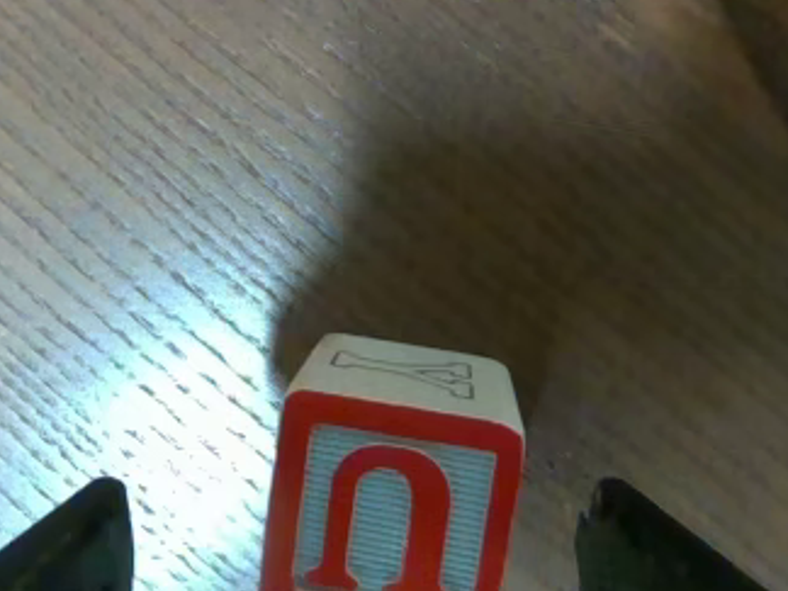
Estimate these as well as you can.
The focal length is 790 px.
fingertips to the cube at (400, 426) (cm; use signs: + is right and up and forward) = [1, 1, 1]
